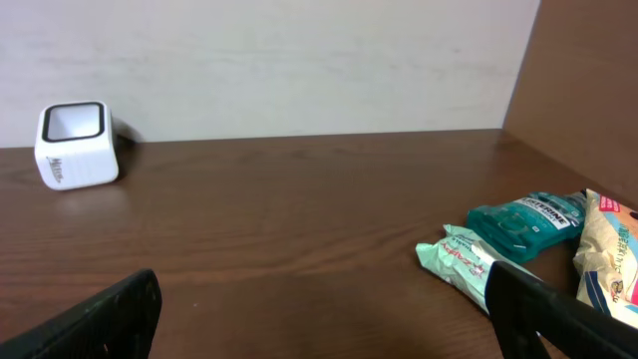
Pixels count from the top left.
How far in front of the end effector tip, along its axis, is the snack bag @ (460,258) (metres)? 0.177 m
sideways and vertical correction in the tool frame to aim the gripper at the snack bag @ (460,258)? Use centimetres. 13.6 cm to the right; 12.7 cm down
